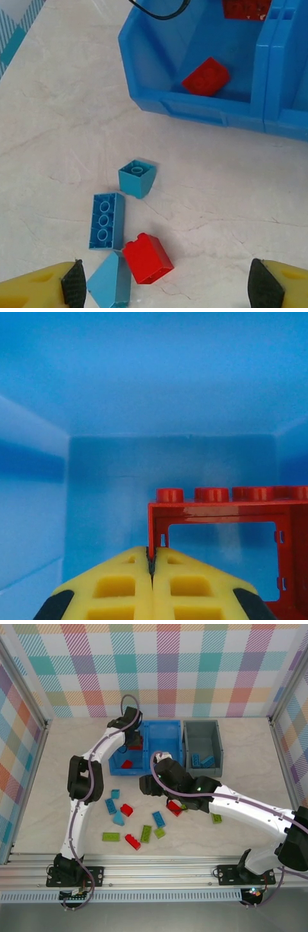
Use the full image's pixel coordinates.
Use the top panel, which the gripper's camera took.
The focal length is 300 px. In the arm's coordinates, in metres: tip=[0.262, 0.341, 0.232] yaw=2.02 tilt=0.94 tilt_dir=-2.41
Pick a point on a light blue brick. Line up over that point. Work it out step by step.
Light blue brick: pixel (110, 283)
Spot straight below the gripper: (249, 290)
Error right in the picture: about -0.132 m
Error up in the picture: about 0.008 m
Picture right, in the arm's axes = (cos(yaw), sin(yaw)) = (cos(2.02), sin(2.02)) = (-0.434, 0.901)
Picture up, in the arm's axes = (-sin(yaw), cos(yaw)) = (-0.901, -0.434)
Move = error right * picture right + error up * picture up = -0.132 * (-0.434, 0.901) + 0.008 * (-0.901, -0.434) = (0.050, -0.122) m
Goal = tip + move = (0.262, 0.341) + (0.050, -0.122) = (0.312, 0.219) m
Distance to move = sqrt(0.050^2 + (-0.122)^2) = 0.132 m
Lined up before the move (within 0.02 m)? 0.132 >= 0.02, so no
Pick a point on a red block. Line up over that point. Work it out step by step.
Red block: pixel (147, 257)
Spot straight below the gripper: (249, 290)
Error right in the picture: about -0.091 m
Error up in the picture: about 0.030 m
Picture right, in the arm's axes = (cos(yaw), sin(yaw)) = (cos(2.02), sin(2.02)) = (-0.434, 0.901)
Picture up, in the arm's axes = (-sin(yaw), cos(yaw)) = (-0.901, -0.434)
Move = error right * picture right + error up * picture up = -0.091 * (-0.434, 0.901) + 0.030 * (-0.901, -0.434) = (0.012, -0.095) m
Goal = tip + move = (0.262, 0.341) + (0.012, -0.095) = (0.274, 0.246) m
Distance to move = sqrt(0.012^2 + (-0.095)^2) = 0.096 m
Lined up before the move (within 0.02 m)? 0.096 >= 0.02, so no
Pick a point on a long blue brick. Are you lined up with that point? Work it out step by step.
Long blue brick: pixel (107, 220)
Spot straight below the gripper: (249, 290)
Error right in the picture: about -0.151 m
Error up in the picture: about 0.077 m
Picture right, in the arm's axes = (cos(yaw), sin(yaw)) = (cos(2.02), sin(2.02)) = (-0.434, 0.901)
Picture up, in the arm's axes = (-sin(yaw), cos(yaw)) = (-0.901, -0.434)
Move = error right * picture right + error up * picture up = -0.151 * (-0.434, 0.901) + 0.077 * (-0.901, -0.434) = (-0.004, -0.169) m
Goal = tip + move = (0.262, 0.341) + (-0.004, -0.169) = (0.258, 0.172) m
Distance to move = sqrt((-0.004)^2 + (-0.169)^2) = 0.169 m
Lined up (within 0.02 m)? 0.169 >= 0.02, so no
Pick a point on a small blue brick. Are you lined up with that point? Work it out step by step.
Small blue brick: pixel (137, 177)
Spot straight below the gripper: (249, 290)
Error right in the picture: about -0.103 m
Error up in the picture: about 0.116 m
Picture right, in the arm's axes = (cos(yaw), sin(yaw)) = (cos(2.02), sin(2.02)) = (-0.434, 0.901)
Picture up, in the arm's axes = (-sin(yaw), cos(yaw)) = (-0.901, -0.434)
Move = error right * picture right + error up * picture up = -0.103 * (-0.434, 0.901) + 0.116 * (-0.901, -0.434) = (-0.060, -0.143) m
Goal = tip + move = (0.262, 0.341) + (-0.060, -0.143) = (0.202, 0.198) m
Distance to move = sqrt((-0.060)^2 + (-0.143)^2) = 0.155 m
Lined up (within 0.02 m)? 0.155 >= 0.02, so no
